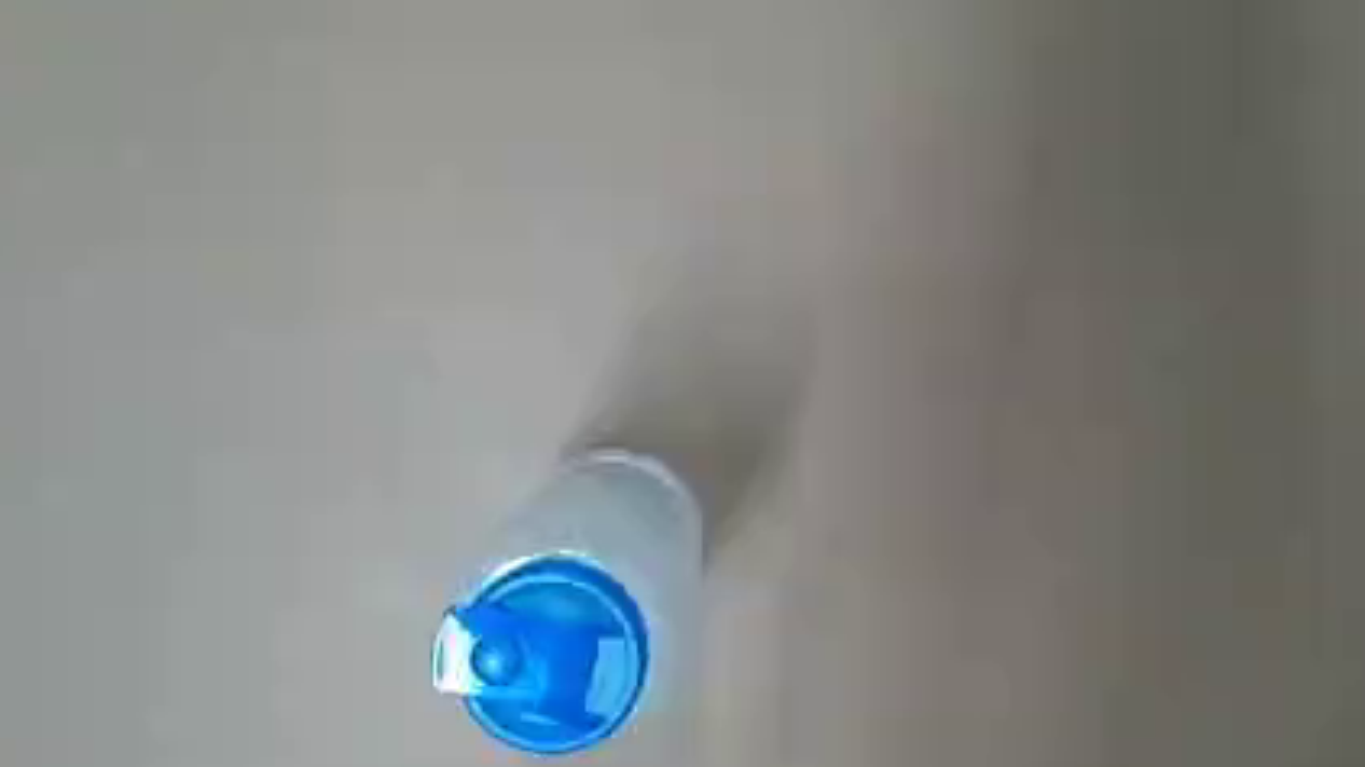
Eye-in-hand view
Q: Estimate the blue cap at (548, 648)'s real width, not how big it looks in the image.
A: 65 mm
